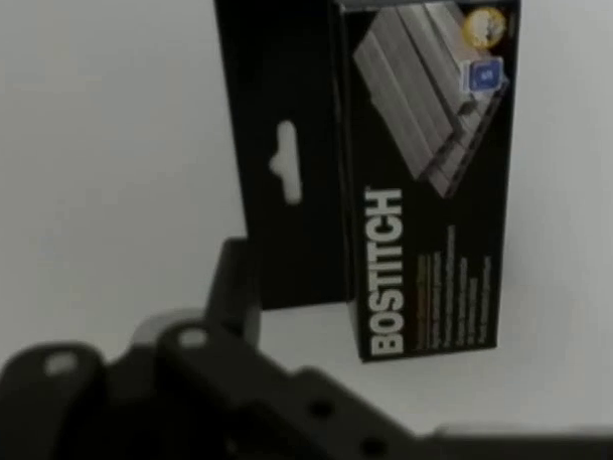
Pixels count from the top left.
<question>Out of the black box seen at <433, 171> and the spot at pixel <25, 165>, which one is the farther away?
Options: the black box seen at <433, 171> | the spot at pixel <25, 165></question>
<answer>the spot at pixel <25, 165></answer>
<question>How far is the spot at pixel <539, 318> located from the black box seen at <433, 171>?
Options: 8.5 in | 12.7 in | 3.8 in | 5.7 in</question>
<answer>3.8 in</answer>
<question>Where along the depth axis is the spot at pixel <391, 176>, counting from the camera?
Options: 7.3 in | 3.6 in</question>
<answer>7.3 in</answer>
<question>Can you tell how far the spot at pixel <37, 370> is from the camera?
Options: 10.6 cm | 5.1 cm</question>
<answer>10.6 cm</answer>
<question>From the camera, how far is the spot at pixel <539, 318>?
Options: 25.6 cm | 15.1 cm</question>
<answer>25.6 cm</answer>
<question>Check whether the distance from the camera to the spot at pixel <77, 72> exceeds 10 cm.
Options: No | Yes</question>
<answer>Yes</answer>
